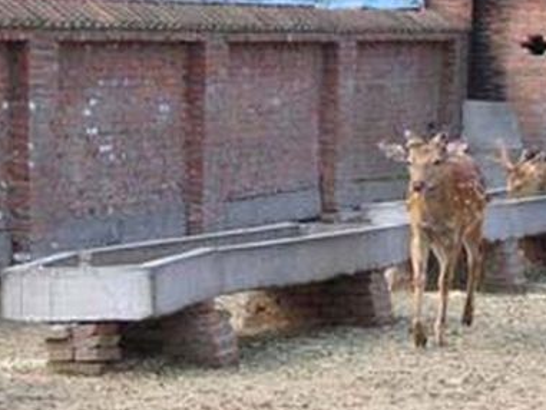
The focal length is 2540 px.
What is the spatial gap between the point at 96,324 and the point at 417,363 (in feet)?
7.46

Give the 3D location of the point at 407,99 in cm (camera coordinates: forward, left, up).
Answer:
(2963, -157, 123)

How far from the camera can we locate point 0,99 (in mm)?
20641

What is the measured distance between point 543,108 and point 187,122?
26.0ft

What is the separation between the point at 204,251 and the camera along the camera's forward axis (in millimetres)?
16243

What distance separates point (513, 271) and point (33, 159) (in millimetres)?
4117

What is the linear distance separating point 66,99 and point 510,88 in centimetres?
1049

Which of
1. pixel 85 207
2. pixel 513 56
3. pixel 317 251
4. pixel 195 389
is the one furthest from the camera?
pixel 513 56

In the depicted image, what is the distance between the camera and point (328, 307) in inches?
733

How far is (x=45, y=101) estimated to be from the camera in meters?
21.1

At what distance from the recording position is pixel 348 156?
27859 mm

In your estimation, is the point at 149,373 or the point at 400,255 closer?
the point at 149,373

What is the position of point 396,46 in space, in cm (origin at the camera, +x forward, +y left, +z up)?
(2922, -142, 182)

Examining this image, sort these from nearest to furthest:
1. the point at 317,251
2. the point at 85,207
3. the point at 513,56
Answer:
1. the point at 317,251
2. the point at 85,207
3. the point at 513,56

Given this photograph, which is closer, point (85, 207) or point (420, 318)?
point (420, 318)

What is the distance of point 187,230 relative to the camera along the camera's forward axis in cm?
2397

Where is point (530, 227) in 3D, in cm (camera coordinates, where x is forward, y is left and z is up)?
(2212, -224, -19)

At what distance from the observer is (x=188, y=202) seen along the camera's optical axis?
2402 cm

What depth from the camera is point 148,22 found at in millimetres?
22984

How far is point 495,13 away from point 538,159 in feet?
21.8

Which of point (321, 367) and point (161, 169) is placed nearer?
point (321, 367)

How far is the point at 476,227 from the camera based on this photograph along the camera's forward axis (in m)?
18.6

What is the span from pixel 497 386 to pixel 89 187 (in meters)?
7.39
